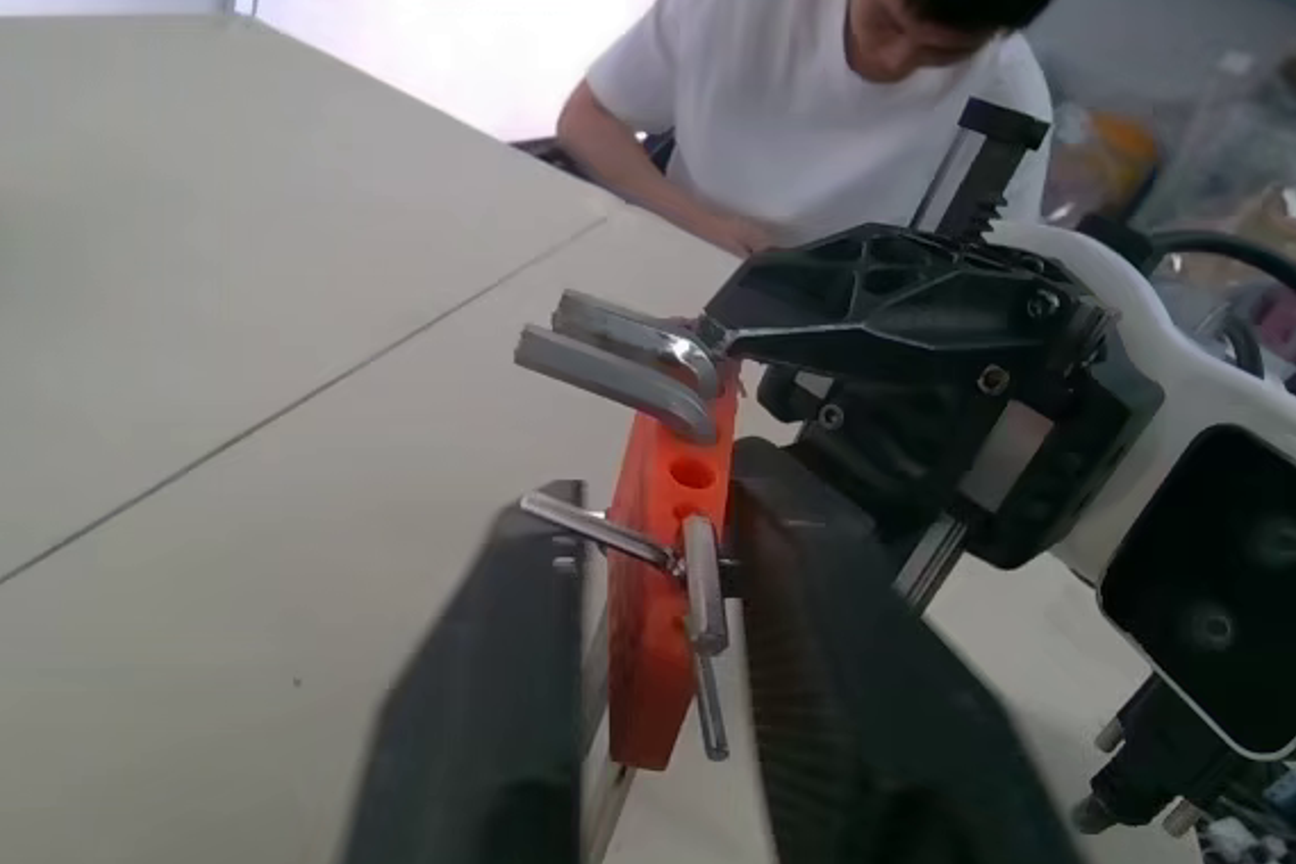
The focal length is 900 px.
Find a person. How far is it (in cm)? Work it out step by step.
Position in the image: (844, 73)
Edges: (580, 165), (1048, 1)
Apparent size = sqrt((1048 - 580)**2 + (165 - 1)**2) = 496 px
Real size ~ 45.5 cm
Distance from the camera = focal length * real size / apparent size = 900 * 45.5 / 496 = 82.6 cm
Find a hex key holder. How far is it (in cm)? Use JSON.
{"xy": [660, 574], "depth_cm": 9.2}
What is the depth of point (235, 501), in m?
0.30
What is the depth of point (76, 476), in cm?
28.7
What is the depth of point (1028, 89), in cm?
85.8
